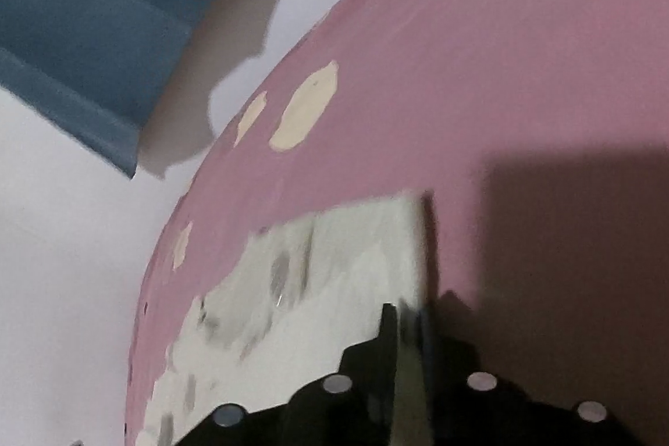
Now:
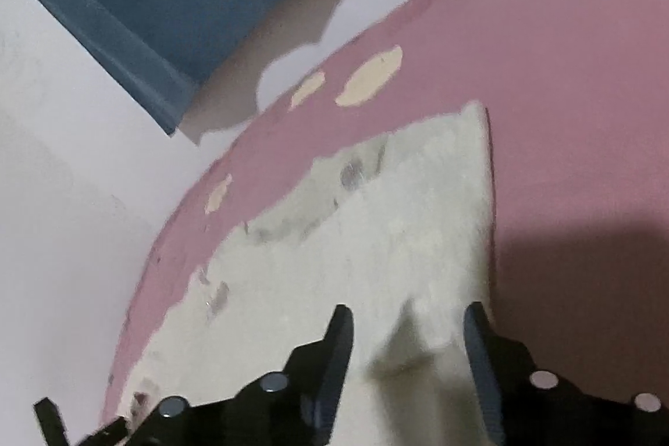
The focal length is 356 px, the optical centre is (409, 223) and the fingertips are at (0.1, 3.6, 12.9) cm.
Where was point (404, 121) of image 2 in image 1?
[335, 193]
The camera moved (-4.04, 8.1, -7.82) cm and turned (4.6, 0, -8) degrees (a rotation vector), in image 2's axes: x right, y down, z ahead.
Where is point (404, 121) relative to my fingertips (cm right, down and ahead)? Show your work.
Match in image 1: (335, 193)
Lens distortion: small
Corrected for the turn = (335, 193) rotated by (-4.6, 0, 8) degrees = (338, 212)
Parallax in y = 212 − 121 = 91 px
Pixels from centre = 212 − 223 = -11 px
Depth = (focal length × move down − pixels from centre × move ahead) / parallax = (356 × 8.1 − (-11) × (-7.82)) / 91 = (2883.6 − 86.02) / 91 = 2797.58 / 91 = 30.7 cm
Right of the camera ≈ -0.5 cm
Down from the camera ≈ -9.0 cm
From the fingertips = (right, down, depth) − fingertips = (-0.5, -9.0, 30.7) − (0.1, 3.6, 12.9) = (-0.6, -12.6, 17.8) cm
Would closing now pinch that exact spot? no
